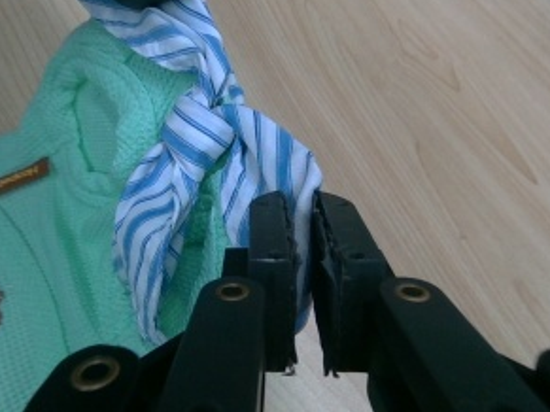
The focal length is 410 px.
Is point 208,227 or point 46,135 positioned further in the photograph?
point 46,135

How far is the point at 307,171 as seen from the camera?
0.087 meters

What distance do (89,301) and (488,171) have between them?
22.3 cm

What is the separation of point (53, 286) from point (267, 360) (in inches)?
5.67

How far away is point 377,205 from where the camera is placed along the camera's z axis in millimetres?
222

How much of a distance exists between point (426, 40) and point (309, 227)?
22.6 centimetres

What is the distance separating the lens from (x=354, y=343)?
7.6 centimetres

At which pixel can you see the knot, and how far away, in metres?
(303,208), 0.088 metres

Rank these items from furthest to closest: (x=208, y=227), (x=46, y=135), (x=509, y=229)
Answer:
(x=509, y=229) > (x=46, y=135) > (x=208, y=227)

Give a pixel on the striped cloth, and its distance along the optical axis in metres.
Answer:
(195, 135), 0.100 metres

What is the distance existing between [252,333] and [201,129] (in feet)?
0.187

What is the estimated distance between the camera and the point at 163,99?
0.134 metres

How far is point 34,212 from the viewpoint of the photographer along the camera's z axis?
0.191 m

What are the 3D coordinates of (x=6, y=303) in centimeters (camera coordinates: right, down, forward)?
(-11.8, 4.3, 17.7)

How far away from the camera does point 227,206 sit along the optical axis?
9.9cm

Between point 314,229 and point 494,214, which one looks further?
point 494,214

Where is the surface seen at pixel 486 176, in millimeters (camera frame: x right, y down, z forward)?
(122, -17, 238)

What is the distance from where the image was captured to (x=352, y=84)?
0.803 ft

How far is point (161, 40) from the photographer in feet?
0.443
